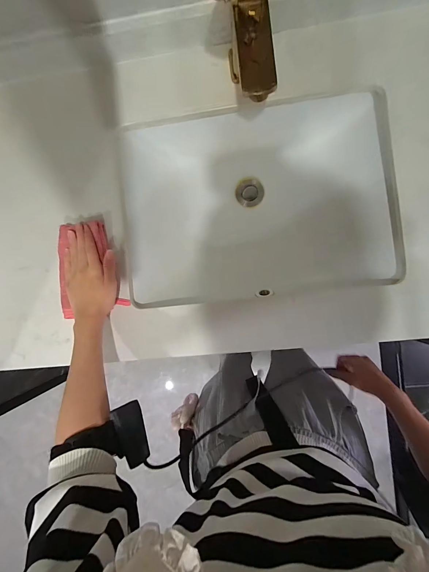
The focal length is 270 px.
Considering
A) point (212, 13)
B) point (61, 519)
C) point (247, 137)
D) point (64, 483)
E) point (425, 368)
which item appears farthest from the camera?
point (425, 368)

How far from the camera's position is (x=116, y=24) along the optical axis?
392 millimetres

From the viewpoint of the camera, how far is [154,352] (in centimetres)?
44.1

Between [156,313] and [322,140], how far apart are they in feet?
1.407

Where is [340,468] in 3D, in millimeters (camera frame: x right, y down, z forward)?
(152, 221, 331)

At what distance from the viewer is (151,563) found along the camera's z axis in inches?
7.19

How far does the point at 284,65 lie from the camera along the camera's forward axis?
43.6 centimetres

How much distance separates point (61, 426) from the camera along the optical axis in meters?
0.321

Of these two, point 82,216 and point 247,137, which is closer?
point 82,216

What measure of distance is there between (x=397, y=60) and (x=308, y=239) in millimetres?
283

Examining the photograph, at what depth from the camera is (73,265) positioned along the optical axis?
0.427 m

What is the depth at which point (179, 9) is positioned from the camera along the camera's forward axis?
0.384 meters

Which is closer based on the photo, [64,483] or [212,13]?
[64,483]

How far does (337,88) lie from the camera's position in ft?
1.407

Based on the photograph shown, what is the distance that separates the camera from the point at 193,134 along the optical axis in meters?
0.535

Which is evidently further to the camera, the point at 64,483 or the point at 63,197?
the point at 63,197

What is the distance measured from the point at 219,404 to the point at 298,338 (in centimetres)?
19.7

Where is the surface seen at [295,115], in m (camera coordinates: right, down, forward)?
(0.152, -0.318, 0.512)

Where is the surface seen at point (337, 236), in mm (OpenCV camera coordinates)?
(221, -89, 495)

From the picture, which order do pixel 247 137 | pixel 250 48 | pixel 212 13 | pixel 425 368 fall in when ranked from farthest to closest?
1. pixel 425 368
2. pixel 247 137
3. pixel 212 13
4. pixel 250 48

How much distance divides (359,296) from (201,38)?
1.547ft

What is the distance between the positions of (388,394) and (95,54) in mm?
724

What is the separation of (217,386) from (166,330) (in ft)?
0.781
